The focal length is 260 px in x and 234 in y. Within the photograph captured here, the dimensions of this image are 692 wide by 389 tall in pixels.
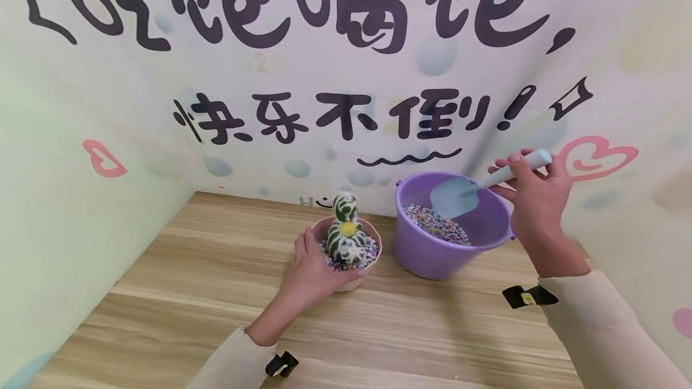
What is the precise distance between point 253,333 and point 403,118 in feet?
1.360

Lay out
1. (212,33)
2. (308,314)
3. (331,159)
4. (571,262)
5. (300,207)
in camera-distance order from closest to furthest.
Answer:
(571,262) < (212,33) < (308,314) < (331,159) < (300,207)

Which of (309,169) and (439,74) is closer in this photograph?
(439,74)

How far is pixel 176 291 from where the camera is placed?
0.501m

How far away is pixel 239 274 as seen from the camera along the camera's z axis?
0.534 metres

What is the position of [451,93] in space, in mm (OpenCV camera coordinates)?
(161, -172, 397)

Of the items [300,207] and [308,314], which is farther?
[300,207]

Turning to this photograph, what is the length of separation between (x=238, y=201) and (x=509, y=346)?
0.683 meters

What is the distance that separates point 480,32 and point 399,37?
10.3 centimetres

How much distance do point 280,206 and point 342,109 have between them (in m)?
0.350

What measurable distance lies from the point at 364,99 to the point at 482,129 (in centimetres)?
21.6

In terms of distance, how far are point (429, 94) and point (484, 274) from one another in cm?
43.1

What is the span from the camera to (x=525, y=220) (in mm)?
322

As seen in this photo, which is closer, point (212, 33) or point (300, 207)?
point (212, 33)

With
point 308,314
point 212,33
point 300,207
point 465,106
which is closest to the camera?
point 212,33

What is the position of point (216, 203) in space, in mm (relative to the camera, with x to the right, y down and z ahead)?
(-345, 26, 679)

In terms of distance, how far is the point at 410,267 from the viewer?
54.0 cm

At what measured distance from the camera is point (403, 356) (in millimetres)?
436

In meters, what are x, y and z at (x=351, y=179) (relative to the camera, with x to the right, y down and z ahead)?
(0.010, -0.037, 0.581)

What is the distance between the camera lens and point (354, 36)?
0.354 metres

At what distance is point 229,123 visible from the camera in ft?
1.561

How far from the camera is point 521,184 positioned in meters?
0.333

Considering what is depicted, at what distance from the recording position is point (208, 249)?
0.566 m
